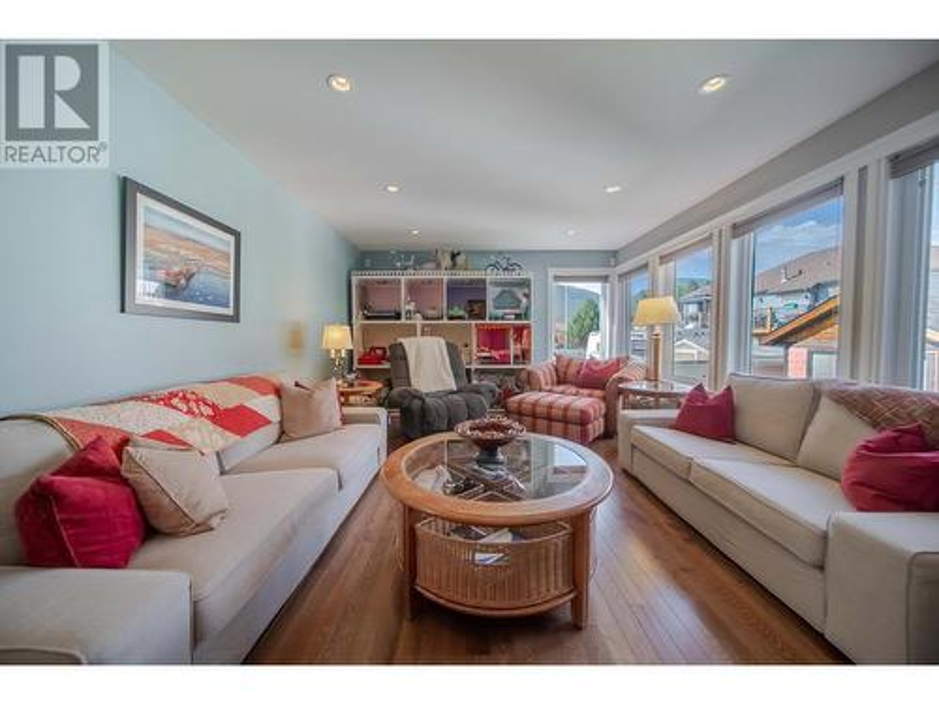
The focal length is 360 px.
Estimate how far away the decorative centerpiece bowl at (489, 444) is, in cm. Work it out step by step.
Edges: (455, 430), (524, 430)
Actual span: about 34.4 cm
Span in the image = 524 - 455 = 69 px
Distance = focal length * actual span / span in the image = 360 * 34.4 / 69 = 179.5 cm
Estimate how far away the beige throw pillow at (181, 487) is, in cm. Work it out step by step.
Edges: (123, 476), (221, 477)
Actual span: about 31.6 cm
Span in the image = sqrt((221 - 123)^2 + (477 - 476)^2) = 98 px
Distance = focal length * actual span / span in the image = 360 * 31.6 / 98 = 116.1 cm
